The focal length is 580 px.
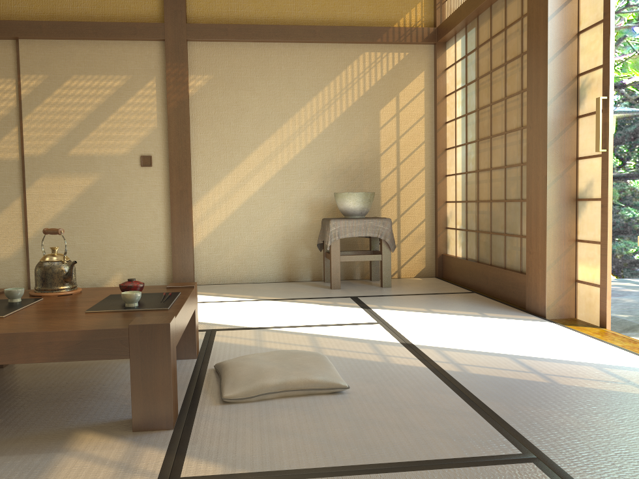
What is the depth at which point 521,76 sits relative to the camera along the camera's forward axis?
3.99 m

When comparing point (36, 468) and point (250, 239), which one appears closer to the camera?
point (36, 468)

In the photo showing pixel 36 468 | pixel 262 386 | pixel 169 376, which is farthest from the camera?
pixel 262 386

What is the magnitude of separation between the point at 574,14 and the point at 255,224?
312 centimetres

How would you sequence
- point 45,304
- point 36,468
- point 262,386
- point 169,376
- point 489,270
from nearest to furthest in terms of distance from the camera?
point 36,468 → point 169,376 → point 262,386 → point 45,304 → point 489,270

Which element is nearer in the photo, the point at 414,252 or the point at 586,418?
the point at 586,418

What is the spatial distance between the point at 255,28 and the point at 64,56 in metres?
1.71

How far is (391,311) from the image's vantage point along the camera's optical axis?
3.84 m

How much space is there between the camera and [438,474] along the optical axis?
5.04 ft

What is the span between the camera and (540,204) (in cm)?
359

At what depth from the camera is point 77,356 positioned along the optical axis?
182 centimetres

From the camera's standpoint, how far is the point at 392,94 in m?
5.51

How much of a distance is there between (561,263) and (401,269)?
218 cm

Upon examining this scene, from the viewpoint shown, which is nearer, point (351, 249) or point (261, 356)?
point (261, 356)

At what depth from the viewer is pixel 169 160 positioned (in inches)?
205

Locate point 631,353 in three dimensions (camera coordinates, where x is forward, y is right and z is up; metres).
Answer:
(2.71, 1.46, -0.53)

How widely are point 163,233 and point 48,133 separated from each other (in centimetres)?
134

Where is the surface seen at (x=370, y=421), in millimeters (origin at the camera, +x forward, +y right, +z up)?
(1920, 168, -604)

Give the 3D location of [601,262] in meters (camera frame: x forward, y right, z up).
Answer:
(3.31, 1.61, -0.13)

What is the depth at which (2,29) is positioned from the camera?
4.98 metres

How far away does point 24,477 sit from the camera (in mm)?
1555

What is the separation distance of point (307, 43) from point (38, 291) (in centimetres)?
368

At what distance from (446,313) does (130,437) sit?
2.40 m
